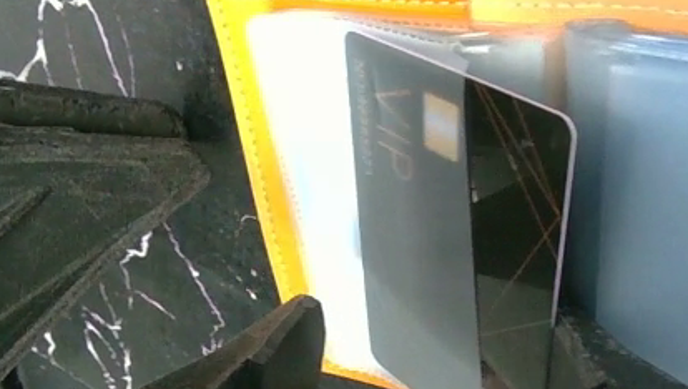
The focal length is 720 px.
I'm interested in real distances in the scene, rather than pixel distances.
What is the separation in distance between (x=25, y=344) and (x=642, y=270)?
132 millimetres

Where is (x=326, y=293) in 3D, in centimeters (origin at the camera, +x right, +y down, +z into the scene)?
(-0.4, 2.4, 17.5)

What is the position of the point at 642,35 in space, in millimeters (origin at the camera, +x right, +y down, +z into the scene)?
(44, -24, 102)

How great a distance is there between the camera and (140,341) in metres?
0.260

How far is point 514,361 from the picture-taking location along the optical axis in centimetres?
13.1

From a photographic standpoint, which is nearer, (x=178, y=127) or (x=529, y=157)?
(x=529, y=157)

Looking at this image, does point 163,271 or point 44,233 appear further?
point 163,271

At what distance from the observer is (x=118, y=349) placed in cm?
27.2

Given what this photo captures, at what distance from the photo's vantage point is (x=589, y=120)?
10.7 cm

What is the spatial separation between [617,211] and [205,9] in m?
0.103

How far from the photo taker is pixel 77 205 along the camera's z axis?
16.4 cm

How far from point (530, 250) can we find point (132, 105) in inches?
4.25

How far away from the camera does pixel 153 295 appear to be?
0.240 metres

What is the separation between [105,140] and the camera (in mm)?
163

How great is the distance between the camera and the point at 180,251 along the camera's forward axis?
0.721ft

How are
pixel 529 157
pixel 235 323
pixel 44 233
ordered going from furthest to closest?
pixel 235 323
pixel 44 233
pixel 529 157

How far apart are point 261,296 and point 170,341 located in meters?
0.057

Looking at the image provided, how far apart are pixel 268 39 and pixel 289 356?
65mm

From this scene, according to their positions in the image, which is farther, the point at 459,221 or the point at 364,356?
the point at 364,356

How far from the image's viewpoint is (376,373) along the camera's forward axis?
18.0 centimetres

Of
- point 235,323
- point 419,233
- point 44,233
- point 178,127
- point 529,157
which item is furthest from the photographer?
point 235,323

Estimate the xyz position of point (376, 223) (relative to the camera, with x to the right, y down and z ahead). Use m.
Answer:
(0.007, 0.006, 0.150)
